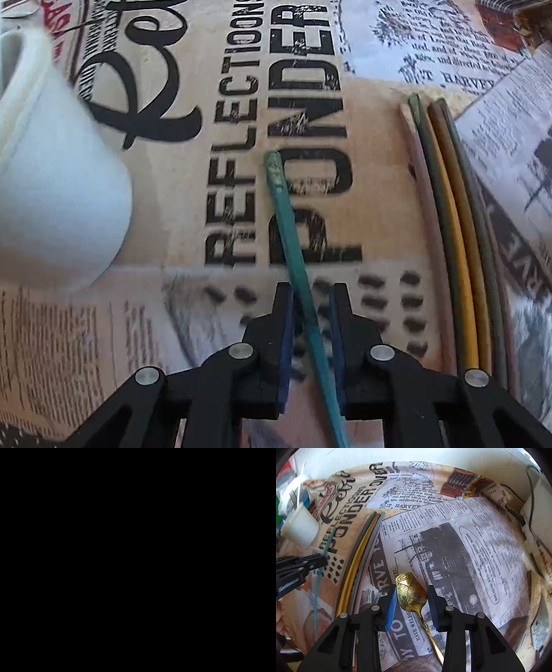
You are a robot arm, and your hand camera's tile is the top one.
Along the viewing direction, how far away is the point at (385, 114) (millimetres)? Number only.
154

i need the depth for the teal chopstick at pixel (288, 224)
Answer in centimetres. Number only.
13.3

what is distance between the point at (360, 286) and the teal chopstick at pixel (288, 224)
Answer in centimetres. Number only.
4.1

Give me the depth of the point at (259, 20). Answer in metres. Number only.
0.180

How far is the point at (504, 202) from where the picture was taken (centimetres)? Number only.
13.8

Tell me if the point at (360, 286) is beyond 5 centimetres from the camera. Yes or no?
yes

